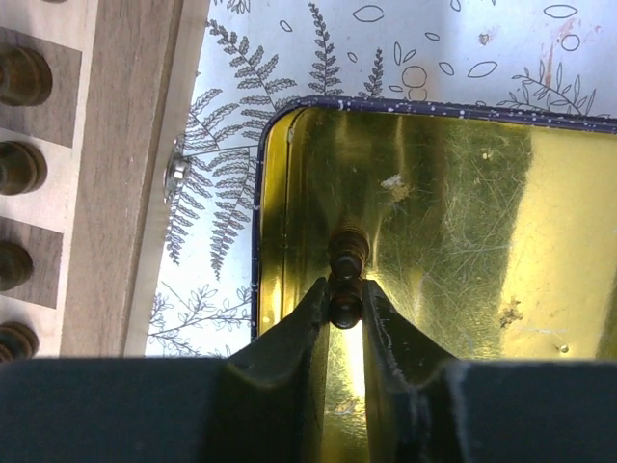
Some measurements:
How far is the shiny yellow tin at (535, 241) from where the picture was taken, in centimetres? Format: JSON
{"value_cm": 16}
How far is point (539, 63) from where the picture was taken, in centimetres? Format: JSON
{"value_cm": 14}
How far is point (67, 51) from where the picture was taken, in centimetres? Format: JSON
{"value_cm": 14}
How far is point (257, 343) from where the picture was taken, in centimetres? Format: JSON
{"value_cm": 9}
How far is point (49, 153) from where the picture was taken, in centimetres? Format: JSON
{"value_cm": 15}
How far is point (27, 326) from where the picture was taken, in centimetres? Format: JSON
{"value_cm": 17}
